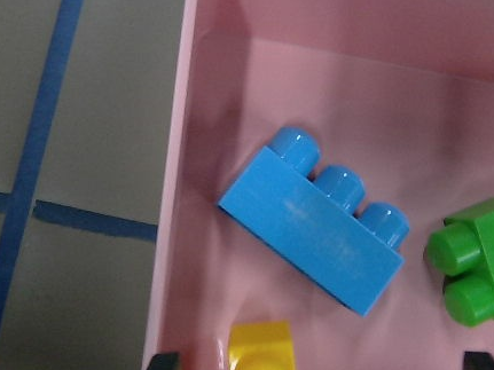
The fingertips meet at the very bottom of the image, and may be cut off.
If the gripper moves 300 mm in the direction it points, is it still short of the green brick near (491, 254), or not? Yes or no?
no
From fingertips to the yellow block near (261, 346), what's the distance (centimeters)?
9.6 cm
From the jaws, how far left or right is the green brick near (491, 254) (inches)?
3.9 in right
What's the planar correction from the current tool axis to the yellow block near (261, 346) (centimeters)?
2.3 cm left, 3.4 cm down
